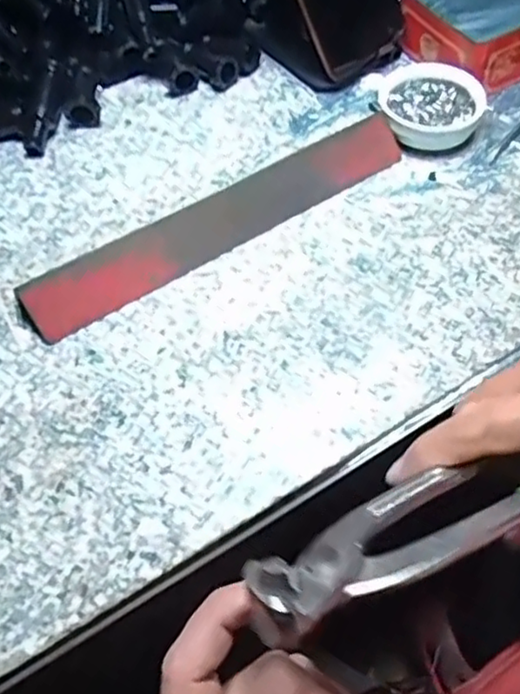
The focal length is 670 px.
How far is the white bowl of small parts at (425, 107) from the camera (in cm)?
47.3
